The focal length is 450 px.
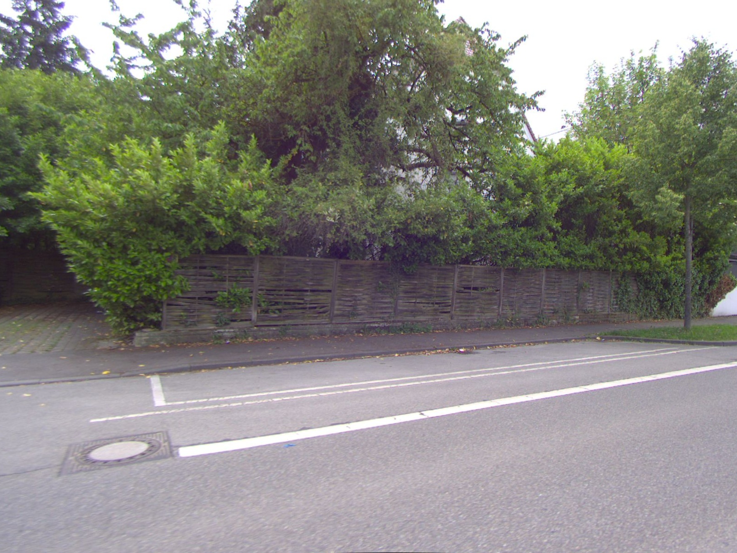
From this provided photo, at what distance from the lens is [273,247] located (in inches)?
399

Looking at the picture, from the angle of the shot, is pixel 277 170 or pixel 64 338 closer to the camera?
pixel 64 338

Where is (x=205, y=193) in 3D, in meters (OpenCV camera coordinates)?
(-2.97, -1.45, 8.50)

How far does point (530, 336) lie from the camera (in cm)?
1155

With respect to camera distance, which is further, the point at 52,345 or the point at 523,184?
the point at 523,184

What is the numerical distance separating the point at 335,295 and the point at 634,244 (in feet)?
38.3

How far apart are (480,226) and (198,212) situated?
6884 millimetres

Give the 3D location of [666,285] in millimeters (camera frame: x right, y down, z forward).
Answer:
(11685, 312, 17065)

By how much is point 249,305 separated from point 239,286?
0.52 m

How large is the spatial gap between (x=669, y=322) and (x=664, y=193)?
603 centimetres

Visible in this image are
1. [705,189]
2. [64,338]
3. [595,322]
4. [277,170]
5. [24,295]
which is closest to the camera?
[64,338]

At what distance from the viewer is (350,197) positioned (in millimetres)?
9721

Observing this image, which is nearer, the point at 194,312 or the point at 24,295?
the point at 194,312

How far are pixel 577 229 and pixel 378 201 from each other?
774 centimetres

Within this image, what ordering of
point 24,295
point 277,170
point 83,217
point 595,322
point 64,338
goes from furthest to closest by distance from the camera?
point 24,295
point 595,322
point 277,170
point 64,338
point 83,217

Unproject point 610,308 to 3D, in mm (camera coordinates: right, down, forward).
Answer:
(8777, 1109, 15933)

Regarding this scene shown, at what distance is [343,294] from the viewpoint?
10934 millimetres

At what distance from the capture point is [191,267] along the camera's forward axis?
9.41 meters

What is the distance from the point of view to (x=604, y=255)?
50.5 ft

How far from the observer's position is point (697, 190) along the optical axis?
1201 centimetres

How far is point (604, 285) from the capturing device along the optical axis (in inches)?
618

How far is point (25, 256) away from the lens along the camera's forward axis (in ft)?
53.0

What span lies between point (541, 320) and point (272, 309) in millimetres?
8300
